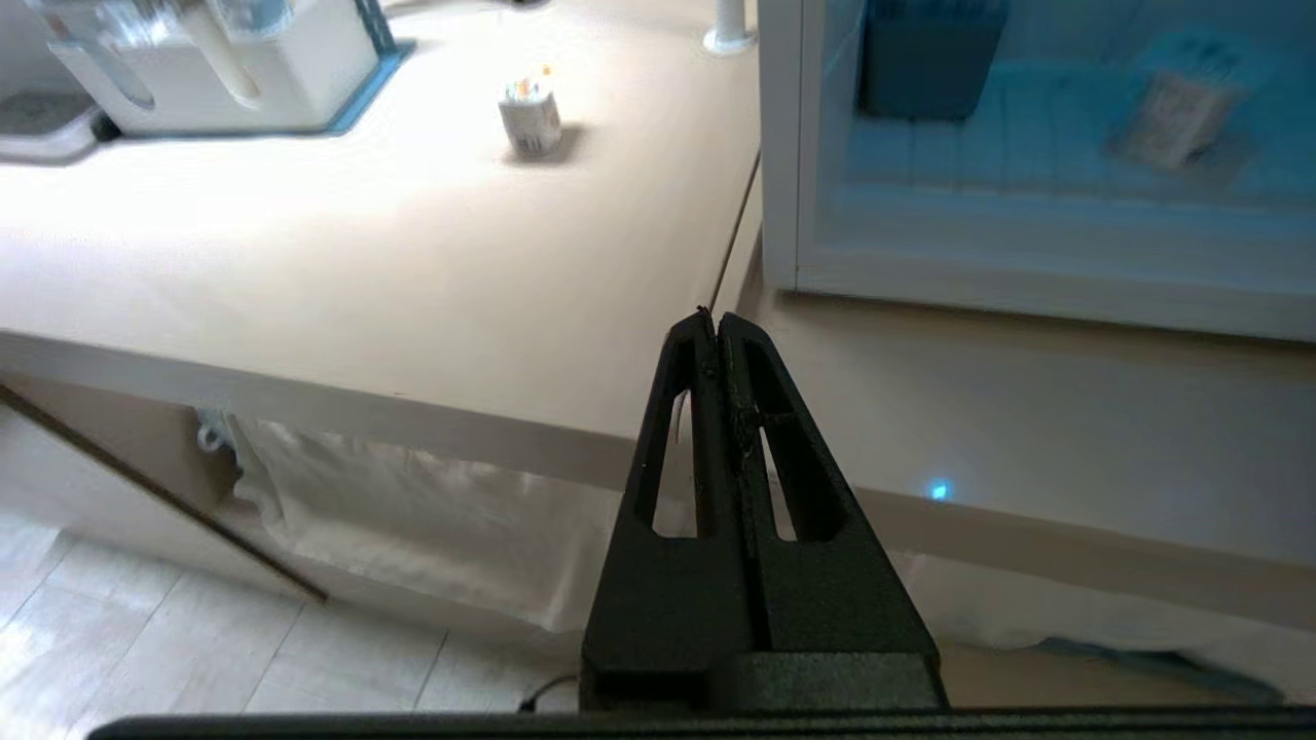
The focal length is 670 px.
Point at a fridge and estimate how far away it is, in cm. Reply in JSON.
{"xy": [781, 155], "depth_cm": 36.6}
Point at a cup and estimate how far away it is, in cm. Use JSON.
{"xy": [529, 115], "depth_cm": 58.3}
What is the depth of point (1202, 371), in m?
0.38
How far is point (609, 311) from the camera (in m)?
0.48
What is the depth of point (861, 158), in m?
0.46
